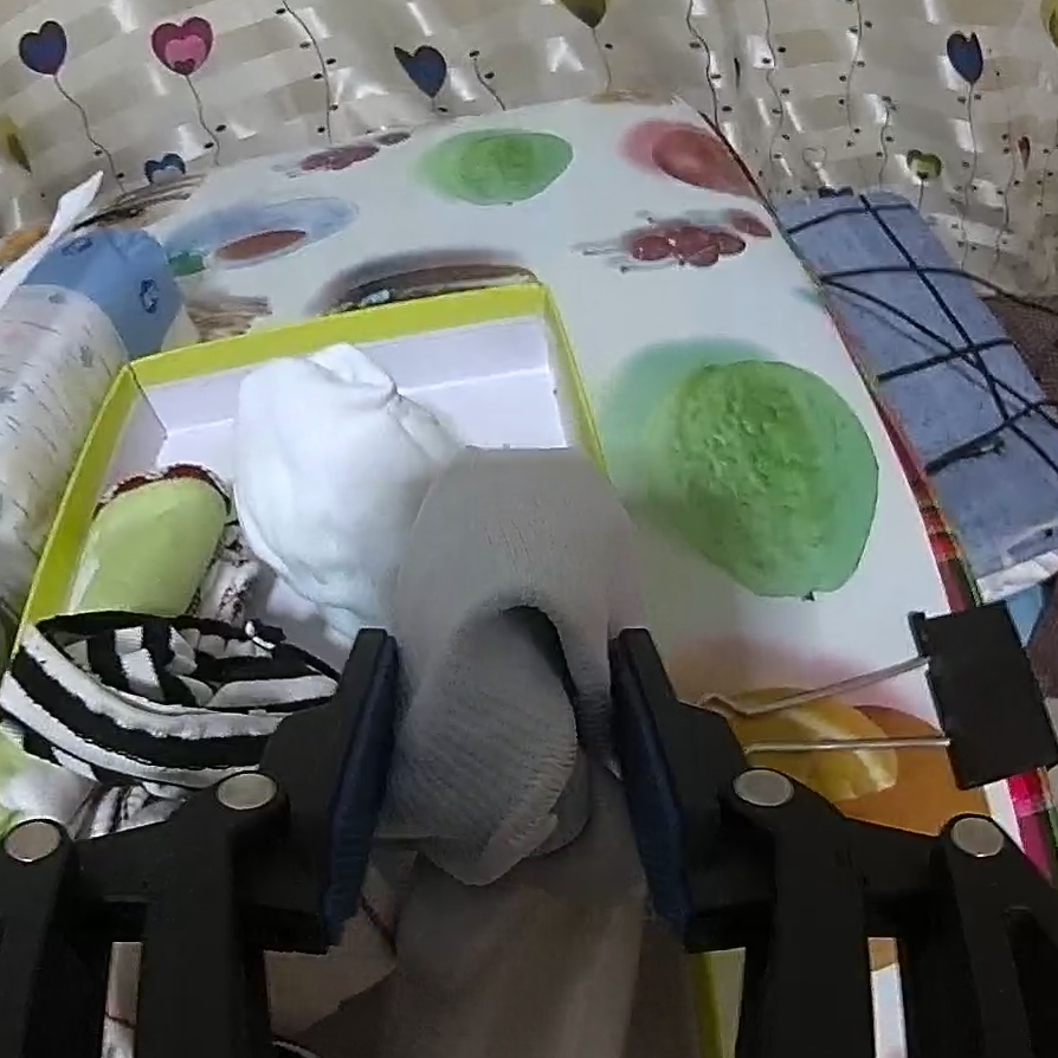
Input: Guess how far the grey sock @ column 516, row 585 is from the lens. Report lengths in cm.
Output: 10.3 centimeters
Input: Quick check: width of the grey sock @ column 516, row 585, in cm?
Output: 3.1 centimeters
